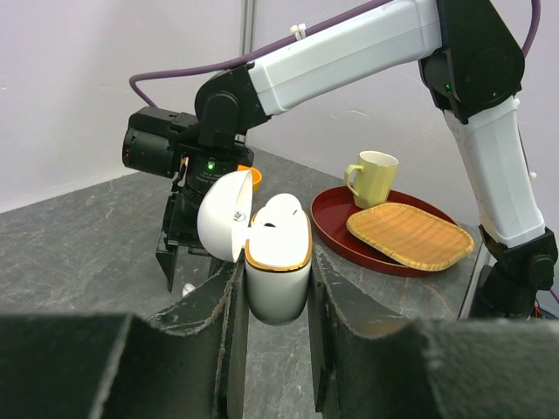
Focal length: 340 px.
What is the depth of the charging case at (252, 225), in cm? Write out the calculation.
Physical span ≈ 5.0 cm
Endpoints: (219, 180), (306, 298)
Apparent span = √((306 - 219)² + (298 - 180)²) = 147 px
Depth = focal length · physical span / apparent span = 340 · 5.0 / 147 = 11.6 cm
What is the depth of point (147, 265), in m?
0.513
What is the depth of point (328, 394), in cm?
7.8
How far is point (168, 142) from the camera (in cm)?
36.1
